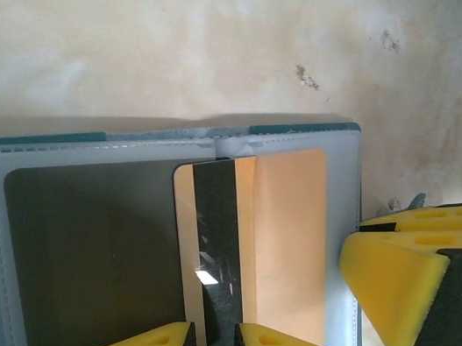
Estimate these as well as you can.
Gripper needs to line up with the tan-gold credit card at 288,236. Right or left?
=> right
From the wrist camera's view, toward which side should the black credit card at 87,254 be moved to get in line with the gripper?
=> right
